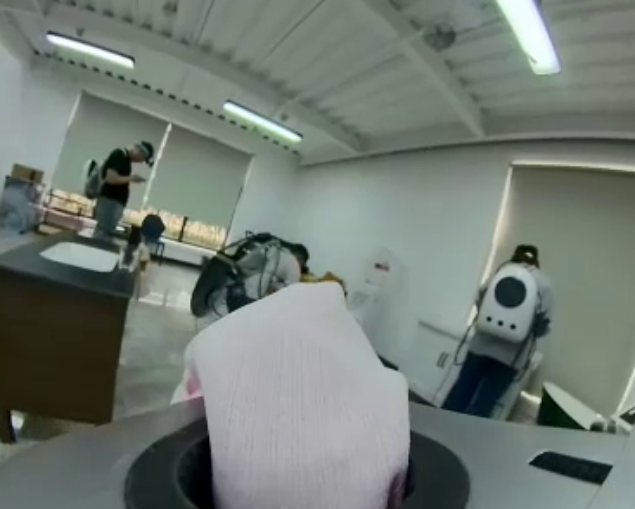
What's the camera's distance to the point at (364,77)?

7.9 ft

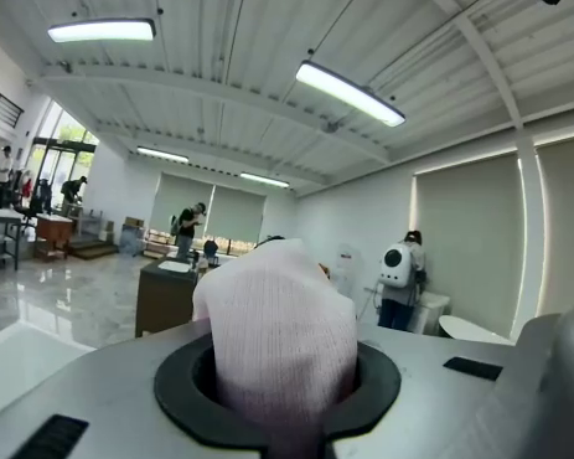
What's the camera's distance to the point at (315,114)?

7.4 ft

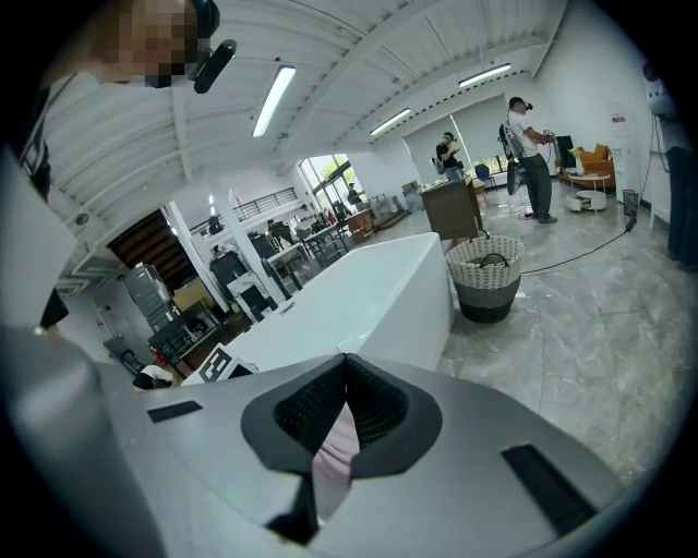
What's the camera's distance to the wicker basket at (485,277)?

2.2 ft

